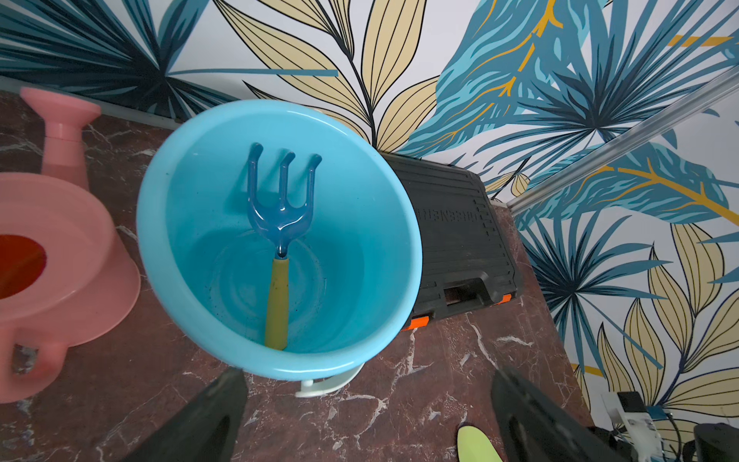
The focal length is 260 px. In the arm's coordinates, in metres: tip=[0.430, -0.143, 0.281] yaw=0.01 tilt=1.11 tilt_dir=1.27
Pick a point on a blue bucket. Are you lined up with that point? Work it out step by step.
Blue bucket: at (360, 223)
Going straight down, the gripper lands at: (297, 385)
Gap right in the picture ≈ 0.074 m
Gap up in the picture ≈ 0.163 m
Picture right, in the arm's axes = (cos(yaw), sin(yaw)) = (cos(0.01), sin(0.01)) = (1.000, 0.010)
Picture up, in the arm's axes = (-sin(yaw), cos(yaw)) = (-0.010, 1.000)
Move = gap right × picture right + gap up × picture up = 0.074 × (1.000, 0.010) + 0.163 × (-0.010, 1.000) = (0.072, 0.164) m
Target = tip + move = (0.430, -0.143) + (0.072, 0.164) = (0.502, 0.021) m
Distance to move = √(0.072² + 0.164²) = 0.179 m
Lined up (within 0.02 m)? 0.179 ≥ 0.02, so no
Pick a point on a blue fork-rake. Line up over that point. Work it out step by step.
Blue fork-rake: at (281, 208)
Going straight down, the gripper lands at: (297, 385)
Gap right in the picture ≈ -0.017 m
Gap up in the picture ≈ 0.157 m
Picture right, in the arm's axes = (cos(yaw), sin(yaw)) = (cos(0.01), sin(0.01)) = (1.000, 0.010)
Picture up, in the arm's axes = (-sin(yaw), cos(yaw)) = (-0.010, 1.000)
Move = gap right × picture right + gap up × picture up = -0.017 × (1.000, 0.010) + 0.157 × (-0.010, 1.000) = (-0.019, 0.157) m
Target = tip + move = (0.430, -0.143) + (-0.019, 0.157) = (0.411, 0.014) m
Distance to move = √((-0.019)² + 0.157²) = 0.158 m
Lined up already (within 0.02 m)? 0.158 ≥ 0.02, so no
